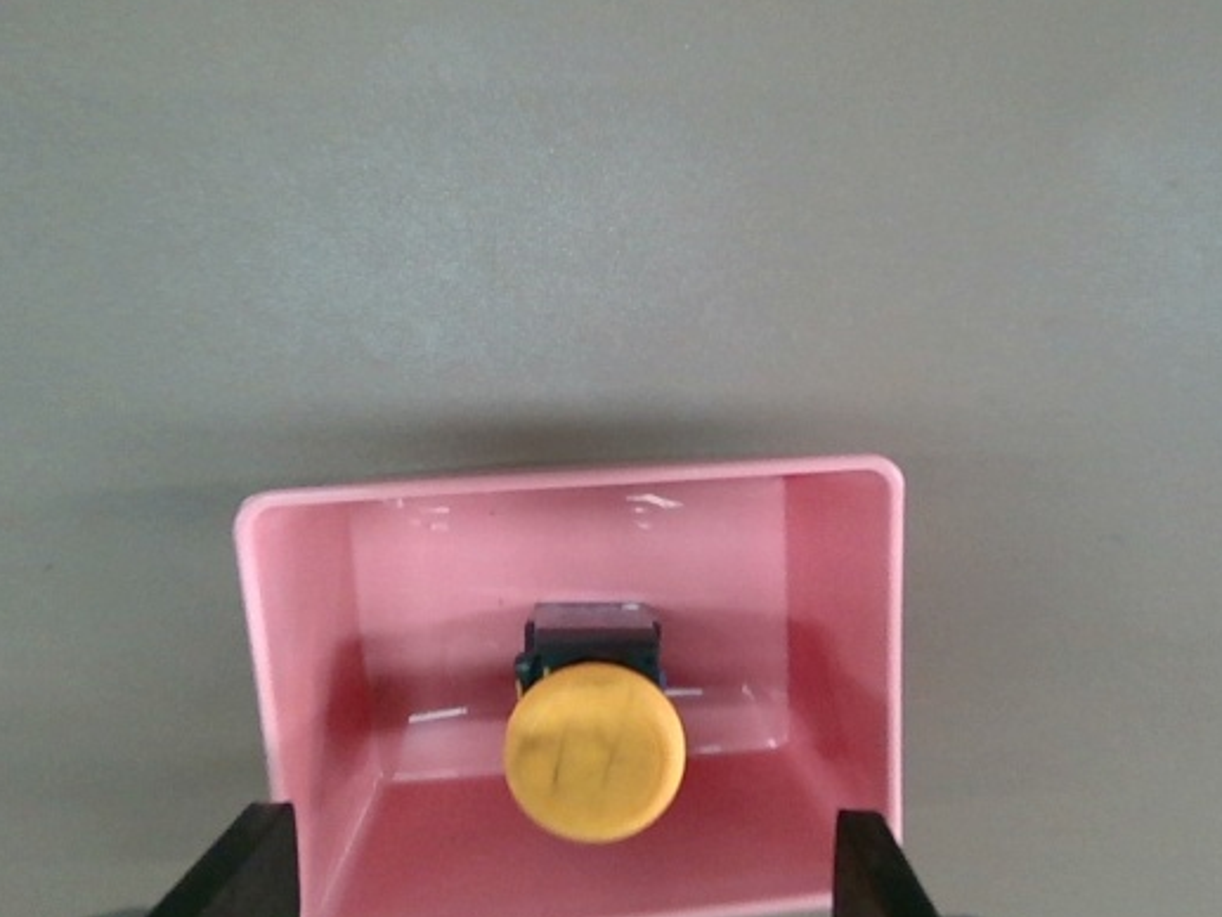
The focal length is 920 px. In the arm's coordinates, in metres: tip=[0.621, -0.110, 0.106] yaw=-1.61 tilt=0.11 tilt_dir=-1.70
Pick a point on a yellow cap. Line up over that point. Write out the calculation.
Yellow cap: at (594, 745)
Where the gripper would land: (567, 765)
Gap right in the picture ≈ 0.006 m
Gap up in the picture ≈ 0.004 m
Picture right, in the arm's axes = (cos(yaw), sin(yaw)) = (cos(-1.61), sin(-1.61)) = (-0.039, -0.999)
Picture up, in the arm's axes = (-sin(yaw), cos(yaw)) = (0.999, -0.039)
Move = gap right × picture right + gap up × picture up = 0.006 × (-0.039, -0.999) + 0.004 × (0.999, -0.039) = (0.004, -0.006) m
Target = tip + move = (0.621, -0.110) + (0.004, -0.006) = (0.625, -0.116) m
Length of the move = √(0.004² + (-0.006)²) = 0.007 m
Lined up before moving (within 0.02 m)? 0.007 < 0.02, so yes
